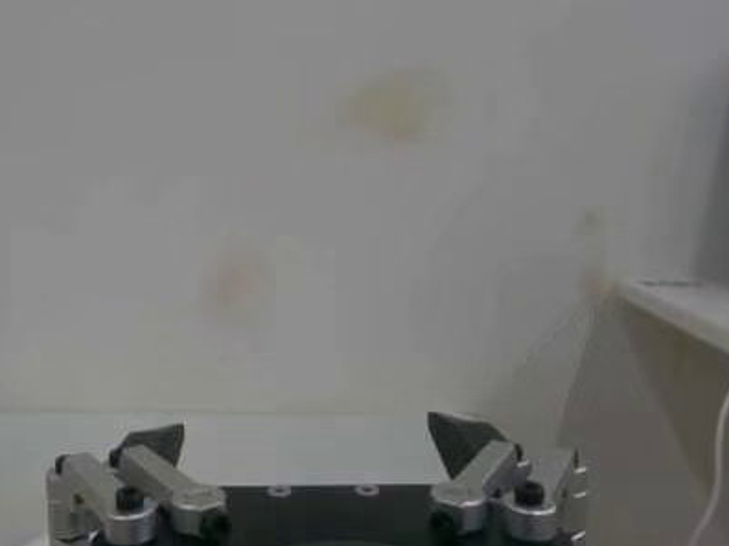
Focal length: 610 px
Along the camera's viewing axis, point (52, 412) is 601 mm out.
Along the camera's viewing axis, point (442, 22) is 581 mm out.
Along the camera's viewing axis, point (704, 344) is 702 mm out.
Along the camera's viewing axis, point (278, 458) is 557 mm out.
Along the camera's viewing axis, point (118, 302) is 593 mm out.
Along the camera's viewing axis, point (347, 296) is 629 mm out.
